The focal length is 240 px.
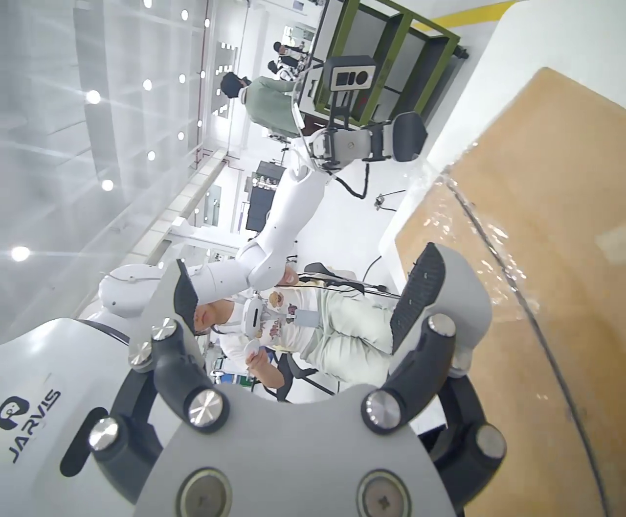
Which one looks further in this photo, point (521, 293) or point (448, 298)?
point (521, 293)

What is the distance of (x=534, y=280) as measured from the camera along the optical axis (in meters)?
0.155

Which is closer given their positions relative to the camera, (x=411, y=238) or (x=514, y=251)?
(x=514, y=251)

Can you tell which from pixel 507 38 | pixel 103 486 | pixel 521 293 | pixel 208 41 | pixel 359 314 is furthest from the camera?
pixel 208 41

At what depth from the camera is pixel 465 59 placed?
133.5 cm

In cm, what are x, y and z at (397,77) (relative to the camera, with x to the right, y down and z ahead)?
(64.8, -120.1, 155.1)

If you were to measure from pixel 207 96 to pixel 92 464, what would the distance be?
728.3 cm

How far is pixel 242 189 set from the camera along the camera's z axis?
5858mm

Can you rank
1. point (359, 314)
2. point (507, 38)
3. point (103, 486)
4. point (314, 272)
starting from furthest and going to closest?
1. point (314, 272)
2. point (359, 314)
3. point (507, 38)
4. point (103, 486)

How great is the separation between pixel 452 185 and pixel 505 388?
19.8 cm

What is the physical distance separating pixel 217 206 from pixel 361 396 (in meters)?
6.298

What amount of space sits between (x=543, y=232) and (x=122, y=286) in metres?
0.557

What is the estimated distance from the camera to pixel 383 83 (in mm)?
1369

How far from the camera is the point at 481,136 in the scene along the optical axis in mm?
223

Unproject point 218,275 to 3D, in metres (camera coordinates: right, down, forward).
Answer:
(-0.191, 0.055, 0.518)

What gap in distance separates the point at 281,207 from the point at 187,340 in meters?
0.449

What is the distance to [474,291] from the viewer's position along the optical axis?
2.92 inches

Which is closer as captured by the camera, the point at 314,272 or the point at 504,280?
the point at 504,280

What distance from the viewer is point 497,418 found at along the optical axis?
0.162 m

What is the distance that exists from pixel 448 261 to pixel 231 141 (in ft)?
22.659

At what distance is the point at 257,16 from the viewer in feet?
16.250

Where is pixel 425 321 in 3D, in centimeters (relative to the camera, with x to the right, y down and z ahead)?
(3.9, 2.3, 7.3)

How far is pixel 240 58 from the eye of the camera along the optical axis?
541.7 centimetres
